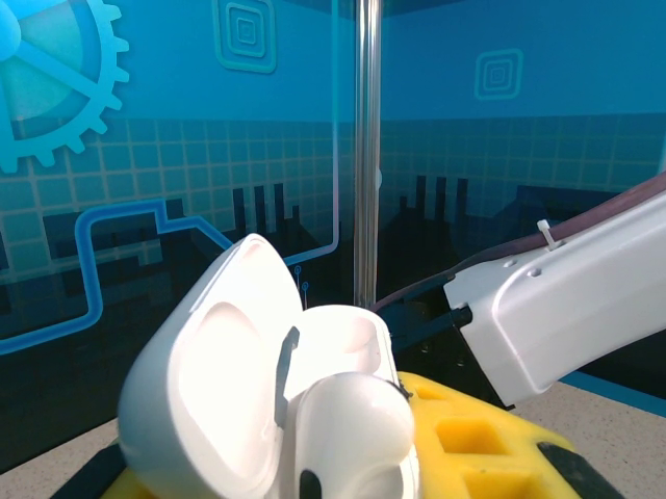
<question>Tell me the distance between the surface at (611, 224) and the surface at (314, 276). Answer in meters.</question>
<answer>Approximately 0.672m.</answer>
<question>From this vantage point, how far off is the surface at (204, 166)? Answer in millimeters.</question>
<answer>Approximately 608mm.</answer>
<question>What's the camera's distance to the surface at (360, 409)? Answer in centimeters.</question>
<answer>Approximately 6.3cm.</answer>
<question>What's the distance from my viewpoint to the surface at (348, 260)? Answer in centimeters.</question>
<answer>Approximately 90.2cm.</answer>
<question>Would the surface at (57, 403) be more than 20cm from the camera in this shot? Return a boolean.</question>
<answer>True</answer>
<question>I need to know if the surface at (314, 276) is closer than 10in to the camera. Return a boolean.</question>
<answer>False</answer>
